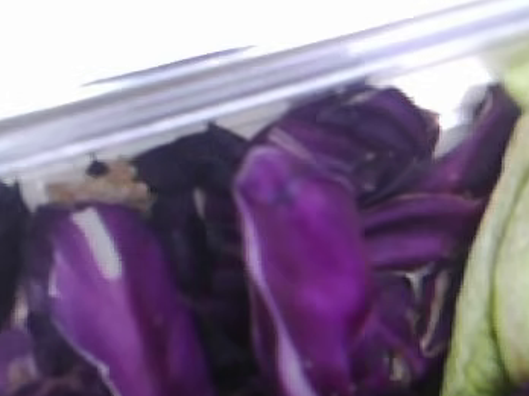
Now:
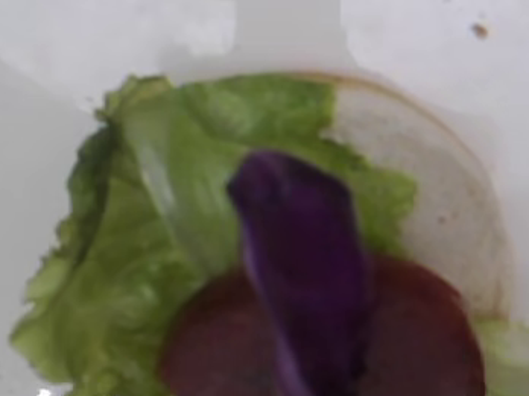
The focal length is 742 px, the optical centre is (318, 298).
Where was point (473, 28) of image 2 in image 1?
out of view
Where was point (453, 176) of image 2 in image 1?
out of view
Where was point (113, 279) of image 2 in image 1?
out of view
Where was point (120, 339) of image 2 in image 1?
out of view
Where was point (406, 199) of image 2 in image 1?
out of view
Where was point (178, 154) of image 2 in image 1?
out of view
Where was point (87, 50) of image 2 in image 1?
out of view
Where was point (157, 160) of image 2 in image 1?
out of view
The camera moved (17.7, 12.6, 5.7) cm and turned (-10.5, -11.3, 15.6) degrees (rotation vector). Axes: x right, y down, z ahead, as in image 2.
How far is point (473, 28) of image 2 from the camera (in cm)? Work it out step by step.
Same point in image 1: out of view, so can't triangulate
Depth: about 14.7 cm
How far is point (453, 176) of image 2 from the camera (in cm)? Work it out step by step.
Same point in image 1: out of view, so can't triangulate
Depth: about 14.3 cm
